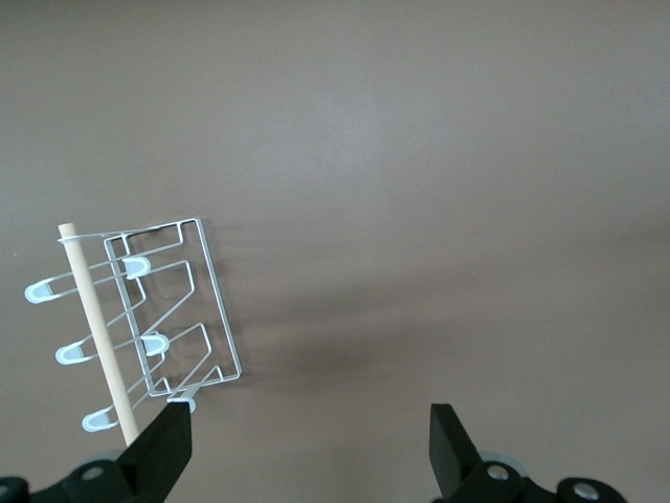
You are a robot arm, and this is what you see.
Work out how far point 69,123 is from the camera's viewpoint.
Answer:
About 52.1 cm
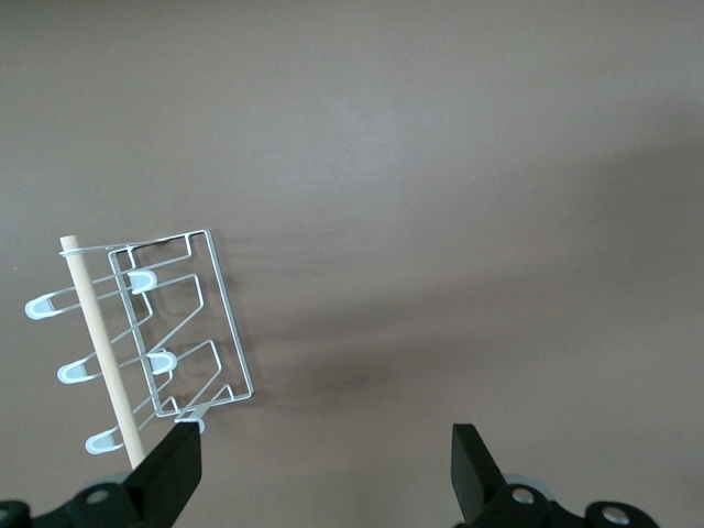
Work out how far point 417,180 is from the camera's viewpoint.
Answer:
About 52.2 cm
